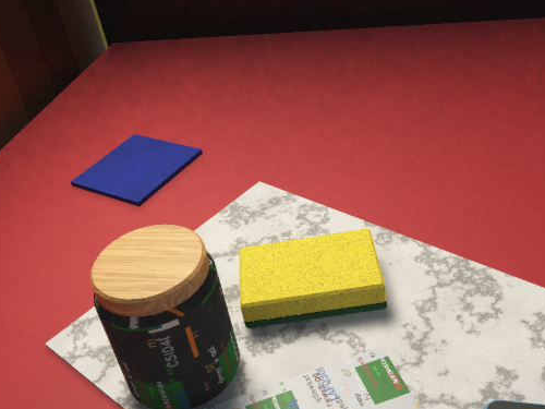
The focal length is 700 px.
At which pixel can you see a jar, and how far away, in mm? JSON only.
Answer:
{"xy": [166, 316], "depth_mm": 436}

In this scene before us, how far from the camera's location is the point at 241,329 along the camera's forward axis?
1.781ft

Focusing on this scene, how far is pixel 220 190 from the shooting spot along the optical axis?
0.711 m

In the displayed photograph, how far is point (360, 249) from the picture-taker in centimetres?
55.8

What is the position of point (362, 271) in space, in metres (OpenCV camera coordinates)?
(0.068, 0.050, 0.538)

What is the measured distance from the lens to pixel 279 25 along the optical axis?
1013 mm

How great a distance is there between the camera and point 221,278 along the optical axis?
23.44 inches

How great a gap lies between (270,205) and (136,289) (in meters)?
0.255

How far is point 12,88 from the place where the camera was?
0.933 meters

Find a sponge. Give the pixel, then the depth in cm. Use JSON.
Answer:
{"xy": [310, 278], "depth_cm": 54.0}

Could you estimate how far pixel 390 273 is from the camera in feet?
1.863

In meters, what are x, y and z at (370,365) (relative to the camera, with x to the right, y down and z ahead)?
(0.066, 0.109, 0.482)

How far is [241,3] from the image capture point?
100.8cm

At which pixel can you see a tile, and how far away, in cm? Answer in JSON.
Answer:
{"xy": [136, 169], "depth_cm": 76.1}
